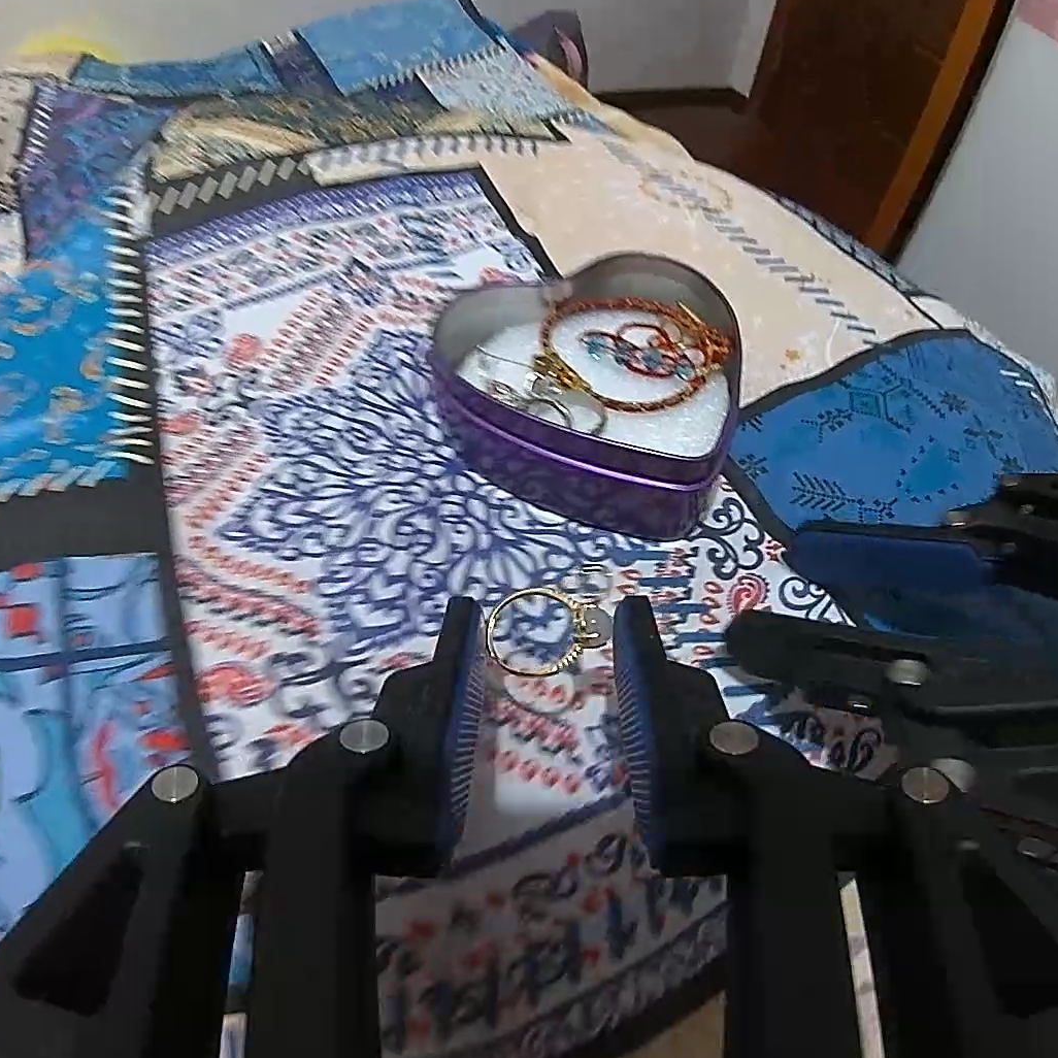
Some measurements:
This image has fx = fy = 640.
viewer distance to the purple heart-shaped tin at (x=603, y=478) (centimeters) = 17.0
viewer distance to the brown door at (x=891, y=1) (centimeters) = 127.3
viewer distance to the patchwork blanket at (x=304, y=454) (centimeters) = 19.0
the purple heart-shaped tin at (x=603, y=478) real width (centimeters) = 9.5
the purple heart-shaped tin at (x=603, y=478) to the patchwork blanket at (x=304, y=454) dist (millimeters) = 94
